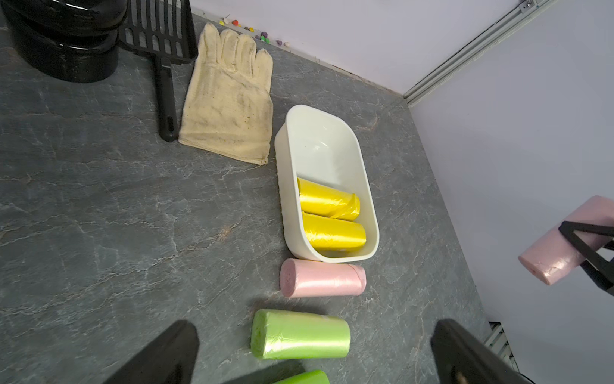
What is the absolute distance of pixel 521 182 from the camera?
65.9cm

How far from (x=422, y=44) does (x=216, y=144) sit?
0.646 meters

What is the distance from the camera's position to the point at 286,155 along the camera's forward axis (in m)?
0.384

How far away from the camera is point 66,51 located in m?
0.261

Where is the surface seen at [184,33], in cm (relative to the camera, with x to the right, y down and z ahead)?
(-18.6, -22.7, 38.6)

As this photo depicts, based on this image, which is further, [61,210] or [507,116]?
[507,116]

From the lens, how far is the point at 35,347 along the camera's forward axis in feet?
0.698

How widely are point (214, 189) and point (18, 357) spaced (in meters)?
0.219

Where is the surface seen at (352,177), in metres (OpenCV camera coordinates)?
(0.085, -0.025, 0.467)

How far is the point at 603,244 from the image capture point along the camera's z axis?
0.946 ft

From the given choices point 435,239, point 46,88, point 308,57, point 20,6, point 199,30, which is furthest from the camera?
point 435,239

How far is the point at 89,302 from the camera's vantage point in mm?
240

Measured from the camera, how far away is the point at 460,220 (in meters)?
0.761

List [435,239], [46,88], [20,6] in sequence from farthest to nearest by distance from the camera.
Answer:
1. [435,239]
2. [46,88]
3. [20,6]

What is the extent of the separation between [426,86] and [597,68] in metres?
0.386

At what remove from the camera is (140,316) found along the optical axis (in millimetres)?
258

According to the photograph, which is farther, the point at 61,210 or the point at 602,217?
the point at 602,217

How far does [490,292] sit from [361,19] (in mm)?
761

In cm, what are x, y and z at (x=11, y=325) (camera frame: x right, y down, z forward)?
(-24.3, 10.2, 21.0)

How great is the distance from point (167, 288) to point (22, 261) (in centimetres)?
11.9

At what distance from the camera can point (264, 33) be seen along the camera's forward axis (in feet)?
1.760

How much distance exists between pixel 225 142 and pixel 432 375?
1.803 feet

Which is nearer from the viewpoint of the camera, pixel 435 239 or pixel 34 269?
pixel 34 269
